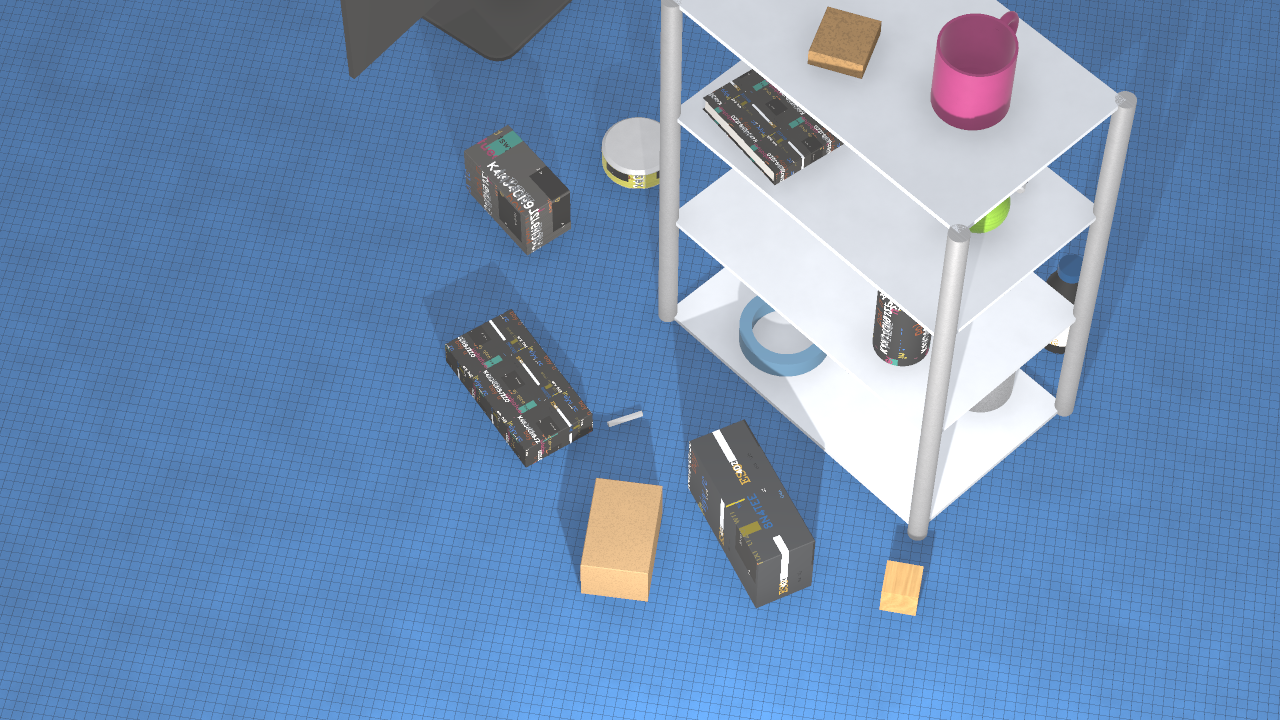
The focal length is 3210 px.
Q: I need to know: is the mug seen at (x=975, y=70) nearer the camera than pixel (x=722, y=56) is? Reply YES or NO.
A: YES
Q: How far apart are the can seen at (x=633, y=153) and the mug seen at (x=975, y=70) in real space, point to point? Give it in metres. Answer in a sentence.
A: A string stretched from the can seen at (x=633, y=153) to the mug seen at (x=975, y=70) would measure 0.68 m.
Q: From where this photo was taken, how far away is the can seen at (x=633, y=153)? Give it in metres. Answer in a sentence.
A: The estimated depth of the can seen at (x=633, y=153) from the camera is 3.72 m.
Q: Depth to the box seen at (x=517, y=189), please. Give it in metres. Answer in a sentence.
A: The photo places the box seen at (x=517, y=189) at a depth of 3.64 m.
